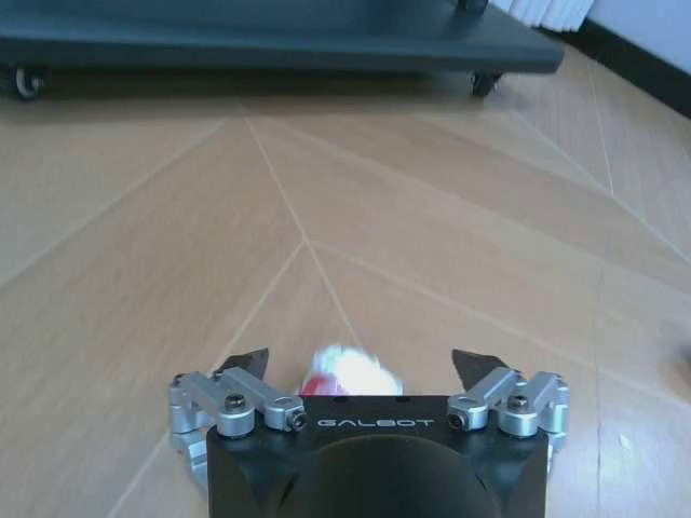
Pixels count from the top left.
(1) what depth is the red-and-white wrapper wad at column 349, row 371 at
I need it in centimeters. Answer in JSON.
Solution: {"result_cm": 20.9}
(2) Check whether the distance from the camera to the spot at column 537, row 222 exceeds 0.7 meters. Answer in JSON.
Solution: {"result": false}
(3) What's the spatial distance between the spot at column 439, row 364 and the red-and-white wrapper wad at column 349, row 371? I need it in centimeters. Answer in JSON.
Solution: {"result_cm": 10.1}
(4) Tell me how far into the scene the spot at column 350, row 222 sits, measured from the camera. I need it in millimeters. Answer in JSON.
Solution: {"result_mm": 364}
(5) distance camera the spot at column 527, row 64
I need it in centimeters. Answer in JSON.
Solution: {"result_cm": 54.1}
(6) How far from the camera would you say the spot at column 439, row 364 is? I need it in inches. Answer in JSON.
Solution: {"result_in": 11.3}
